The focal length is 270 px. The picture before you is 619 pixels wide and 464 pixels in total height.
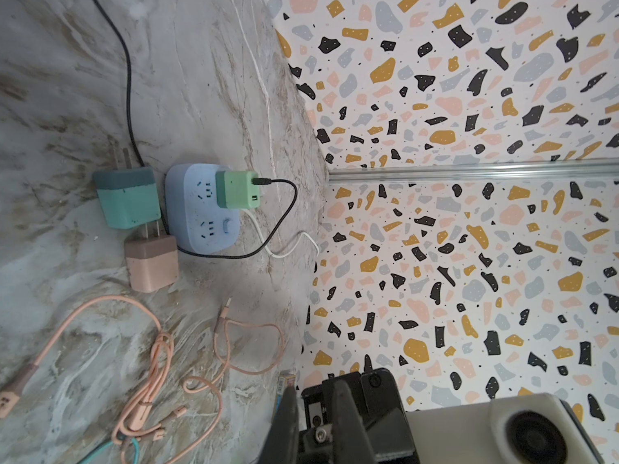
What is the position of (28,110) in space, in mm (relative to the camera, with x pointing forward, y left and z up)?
(191, 191, 77)

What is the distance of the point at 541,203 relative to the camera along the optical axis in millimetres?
768

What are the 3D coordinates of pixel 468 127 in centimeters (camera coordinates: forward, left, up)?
(69.7, -39.8, 24.5)

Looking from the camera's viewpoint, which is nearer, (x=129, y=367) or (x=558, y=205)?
(x=129, y=367)

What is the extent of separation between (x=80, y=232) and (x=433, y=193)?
85.5 centimetres

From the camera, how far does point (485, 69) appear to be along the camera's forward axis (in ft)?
1.852

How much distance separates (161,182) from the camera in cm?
29.3

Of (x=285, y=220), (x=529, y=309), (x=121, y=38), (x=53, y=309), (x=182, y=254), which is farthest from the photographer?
(x=529, y=309)

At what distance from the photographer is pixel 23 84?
188 mm

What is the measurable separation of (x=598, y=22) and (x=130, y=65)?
0.701 meters

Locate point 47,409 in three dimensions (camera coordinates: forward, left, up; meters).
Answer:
(0.202, 0.197, -0.125)

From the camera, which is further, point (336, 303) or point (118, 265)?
point (336, 303)

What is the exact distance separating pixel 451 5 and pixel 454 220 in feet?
1.652

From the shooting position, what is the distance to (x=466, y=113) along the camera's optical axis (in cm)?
66.2

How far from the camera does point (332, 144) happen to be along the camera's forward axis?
32.52 inches

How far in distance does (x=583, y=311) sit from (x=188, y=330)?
35.48 inches

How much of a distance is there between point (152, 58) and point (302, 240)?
46.3cm

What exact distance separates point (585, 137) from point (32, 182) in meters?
1.002

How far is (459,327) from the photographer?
720 mm

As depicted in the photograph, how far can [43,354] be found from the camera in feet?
0.630

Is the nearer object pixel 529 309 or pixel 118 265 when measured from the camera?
pixel 118 265

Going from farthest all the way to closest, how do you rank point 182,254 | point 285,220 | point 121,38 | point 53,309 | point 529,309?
point 529,309 > point 285,220 > point 182,254 > point 121,38 > point 53,309

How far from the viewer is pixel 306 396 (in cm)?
18.3
